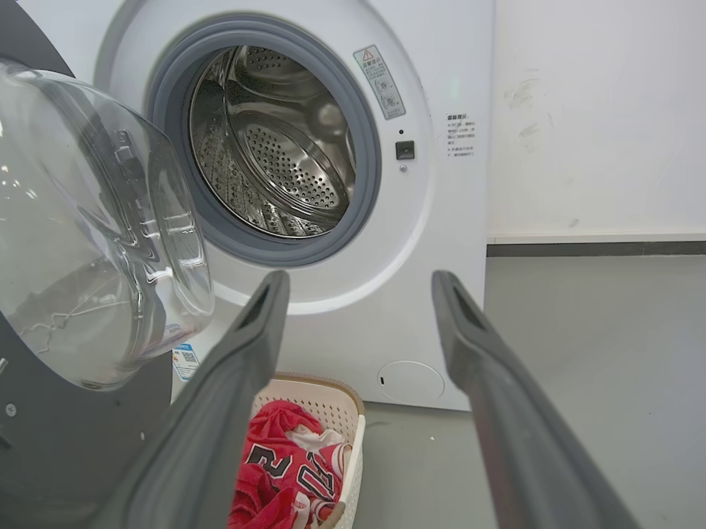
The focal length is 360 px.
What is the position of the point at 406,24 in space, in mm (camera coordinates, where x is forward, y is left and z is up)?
(361, -54, 244)

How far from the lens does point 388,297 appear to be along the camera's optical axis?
0.544 metres

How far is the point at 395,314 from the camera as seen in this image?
558 mm

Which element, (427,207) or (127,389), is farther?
(427,207)

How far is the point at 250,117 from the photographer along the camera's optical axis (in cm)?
86.3

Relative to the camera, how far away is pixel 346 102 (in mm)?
432

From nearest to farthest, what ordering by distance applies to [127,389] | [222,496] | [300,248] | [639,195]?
[222,496], [127,389], [300,248], [639,195]

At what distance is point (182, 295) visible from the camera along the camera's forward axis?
0.336 metres

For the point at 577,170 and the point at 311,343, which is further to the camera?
the point at 577,170

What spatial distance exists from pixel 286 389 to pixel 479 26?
57.0cm

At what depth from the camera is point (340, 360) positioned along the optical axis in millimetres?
637

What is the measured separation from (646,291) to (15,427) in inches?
45.28

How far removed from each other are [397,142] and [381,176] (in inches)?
1.94

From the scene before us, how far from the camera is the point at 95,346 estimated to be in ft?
0.891

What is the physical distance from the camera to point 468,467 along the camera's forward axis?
0.584m

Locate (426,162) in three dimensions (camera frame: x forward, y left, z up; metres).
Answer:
(0.444, -0.089, 0.126)

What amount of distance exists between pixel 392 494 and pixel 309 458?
145mm

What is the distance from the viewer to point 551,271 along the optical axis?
1016mm

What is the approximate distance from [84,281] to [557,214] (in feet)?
3.568

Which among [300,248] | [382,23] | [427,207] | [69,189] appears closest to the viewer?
[69,189]

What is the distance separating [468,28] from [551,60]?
65.3 centimetres

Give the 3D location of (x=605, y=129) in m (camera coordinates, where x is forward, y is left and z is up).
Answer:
(0.881, -0.629, 0.337)

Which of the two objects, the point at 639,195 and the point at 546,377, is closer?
the point at 546,377
